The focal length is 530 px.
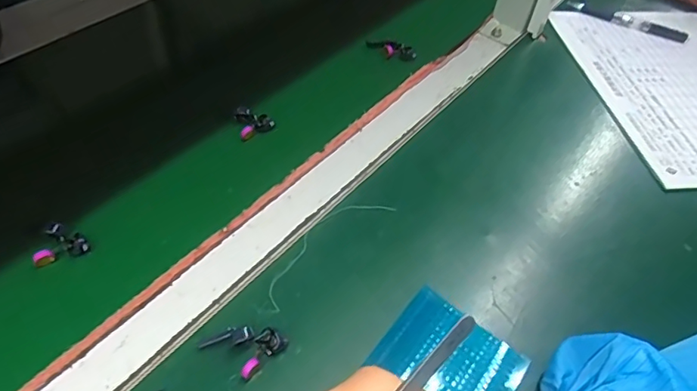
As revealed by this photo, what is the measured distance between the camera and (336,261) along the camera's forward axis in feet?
1.248

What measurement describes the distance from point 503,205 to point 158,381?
11.18 inches

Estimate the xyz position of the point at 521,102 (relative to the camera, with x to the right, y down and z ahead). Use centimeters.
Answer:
(17.1, -9.3, 52.1)

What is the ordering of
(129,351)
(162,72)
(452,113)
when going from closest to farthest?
(129,351), (452,113), (162,72)

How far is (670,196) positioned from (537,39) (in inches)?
9.42

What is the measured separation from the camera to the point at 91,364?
1.038 ft

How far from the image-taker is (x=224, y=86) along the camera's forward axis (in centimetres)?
139.1

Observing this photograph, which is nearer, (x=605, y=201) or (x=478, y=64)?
(x=605, y=201)

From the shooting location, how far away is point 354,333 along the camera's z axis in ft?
1.131

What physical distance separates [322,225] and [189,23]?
1106mm

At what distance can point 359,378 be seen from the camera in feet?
0.855

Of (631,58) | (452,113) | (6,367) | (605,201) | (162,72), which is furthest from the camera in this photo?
(162,72)

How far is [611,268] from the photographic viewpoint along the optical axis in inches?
15.76

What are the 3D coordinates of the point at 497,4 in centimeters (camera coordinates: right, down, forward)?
(16.9, -21.6, 59.6)

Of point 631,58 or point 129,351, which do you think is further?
point 631,58

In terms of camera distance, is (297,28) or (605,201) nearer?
(605,201)

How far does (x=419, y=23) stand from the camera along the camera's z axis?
57.4 cm

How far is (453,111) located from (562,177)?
119mm

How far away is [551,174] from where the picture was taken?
45.6 centimetres

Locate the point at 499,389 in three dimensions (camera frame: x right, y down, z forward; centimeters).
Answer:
(9.3, 12.0, 32.5)

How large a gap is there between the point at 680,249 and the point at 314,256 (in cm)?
28.9

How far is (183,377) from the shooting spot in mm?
317

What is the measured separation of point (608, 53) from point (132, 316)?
542 millimetres
